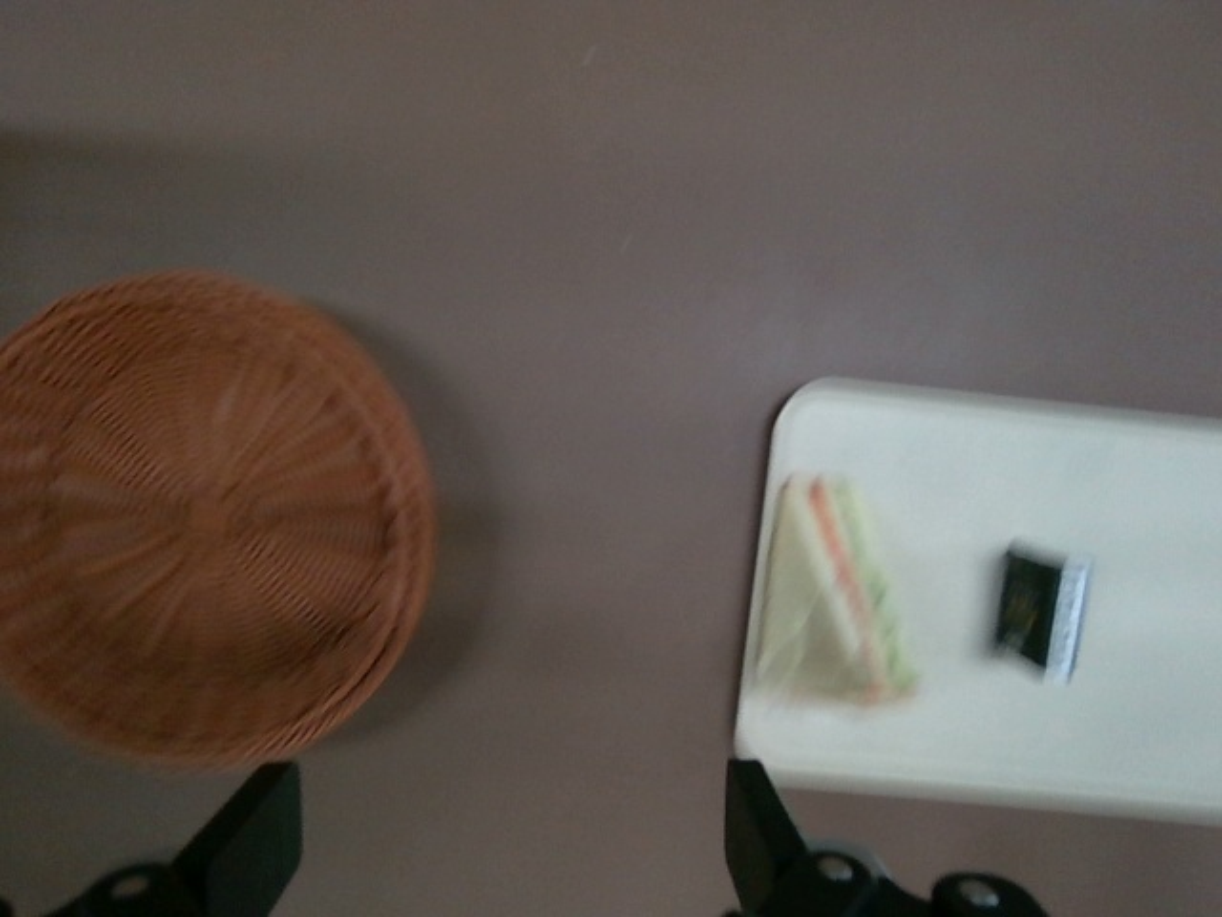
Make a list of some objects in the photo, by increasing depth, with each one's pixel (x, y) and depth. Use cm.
brown wicker basket: [218, 522]; 47.3 cm
white tray: [948, 480]; 49.4 cm

